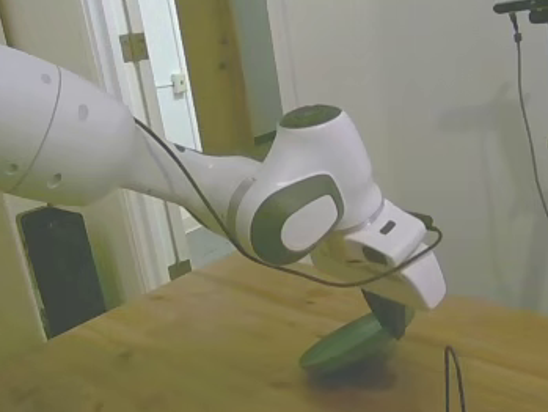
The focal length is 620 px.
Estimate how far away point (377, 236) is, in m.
0.686
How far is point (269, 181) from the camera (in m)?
0.622
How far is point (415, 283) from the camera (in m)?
0.684
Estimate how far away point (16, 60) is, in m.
0.450
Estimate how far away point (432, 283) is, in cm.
69.8
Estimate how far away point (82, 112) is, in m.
0.469
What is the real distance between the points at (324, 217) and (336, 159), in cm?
6.3
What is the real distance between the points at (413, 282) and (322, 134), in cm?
19.5
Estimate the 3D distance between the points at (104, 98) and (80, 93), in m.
0.022
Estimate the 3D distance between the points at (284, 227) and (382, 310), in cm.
25.7
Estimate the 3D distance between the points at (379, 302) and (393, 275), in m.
0.090
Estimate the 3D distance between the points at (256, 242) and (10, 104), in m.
0.262
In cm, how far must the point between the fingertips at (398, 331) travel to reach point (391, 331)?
1.8
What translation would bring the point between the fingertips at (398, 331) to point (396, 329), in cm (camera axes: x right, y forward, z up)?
-0.5, -2.3, 0.8
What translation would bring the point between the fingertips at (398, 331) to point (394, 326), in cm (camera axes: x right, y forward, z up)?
-0.7, -2.9, 1.3
